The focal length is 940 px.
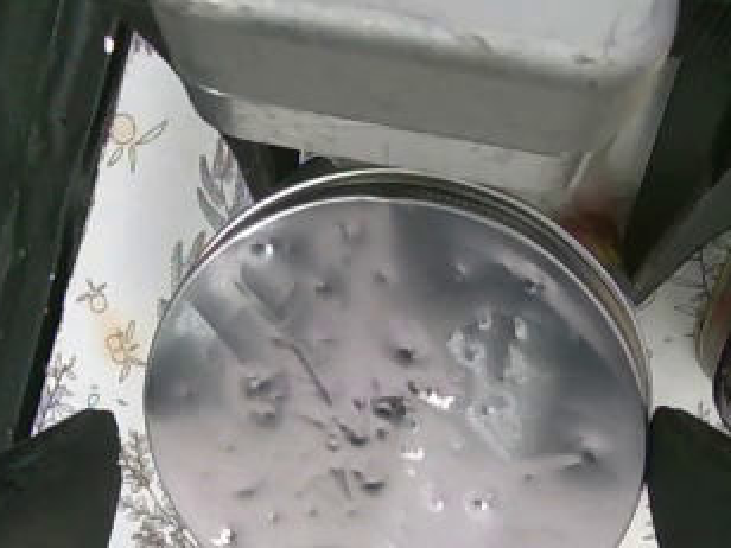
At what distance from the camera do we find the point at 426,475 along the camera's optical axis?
0.151 m

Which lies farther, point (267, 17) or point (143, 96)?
point (143, 96)

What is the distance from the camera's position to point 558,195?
23.5cm

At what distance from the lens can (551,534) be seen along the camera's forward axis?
0.493ft

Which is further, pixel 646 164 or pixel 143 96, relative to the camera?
pixel 143 96

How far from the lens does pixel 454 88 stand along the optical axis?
2.91 inches

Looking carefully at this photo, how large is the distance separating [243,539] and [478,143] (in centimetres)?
10.3

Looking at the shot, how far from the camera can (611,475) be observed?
145 millimetres

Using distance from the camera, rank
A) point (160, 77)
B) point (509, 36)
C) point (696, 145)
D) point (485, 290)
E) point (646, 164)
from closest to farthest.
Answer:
1. point (509, 36)
2. point (485, 290)
3. point (696, 145)
4. point (646, 164)
5. point (160, 77)

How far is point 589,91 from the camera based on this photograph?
0.231 feet

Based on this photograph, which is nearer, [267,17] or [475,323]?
[267,17]

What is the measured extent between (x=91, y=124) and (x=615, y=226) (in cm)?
15.0

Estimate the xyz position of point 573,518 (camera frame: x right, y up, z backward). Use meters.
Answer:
(0.034, -0.040, -0.149)

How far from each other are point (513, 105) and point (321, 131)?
20 mm

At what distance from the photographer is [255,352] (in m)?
0.151

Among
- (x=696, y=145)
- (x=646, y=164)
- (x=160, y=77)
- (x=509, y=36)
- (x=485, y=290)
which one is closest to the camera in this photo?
(x=509, y=36)

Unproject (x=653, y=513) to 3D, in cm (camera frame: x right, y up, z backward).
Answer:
(4.5, -3.7, -14.3)

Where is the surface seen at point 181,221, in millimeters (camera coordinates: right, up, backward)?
(-52, 15, -268)

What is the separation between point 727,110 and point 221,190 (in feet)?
0.461

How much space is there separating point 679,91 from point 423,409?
0.099m

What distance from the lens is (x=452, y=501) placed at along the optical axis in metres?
0.152

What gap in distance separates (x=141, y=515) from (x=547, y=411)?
0.182 meters

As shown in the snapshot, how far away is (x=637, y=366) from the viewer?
143 mm
